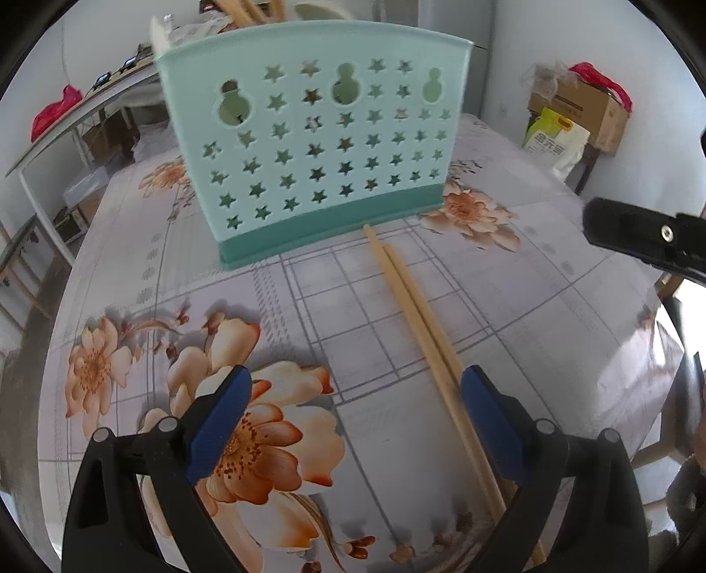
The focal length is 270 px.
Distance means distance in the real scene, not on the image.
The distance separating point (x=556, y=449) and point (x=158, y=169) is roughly 48.0 cm.
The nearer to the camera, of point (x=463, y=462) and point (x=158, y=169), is point (x=463, y=462).
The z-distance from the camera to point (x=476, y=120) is 46.0 cm.
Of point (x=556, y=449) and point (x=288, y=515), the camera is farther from point (x=288, y=515).
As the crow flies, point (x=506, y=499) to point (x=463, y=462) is 3.2 cm.
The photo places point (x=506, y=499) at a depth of 8.3 cm.
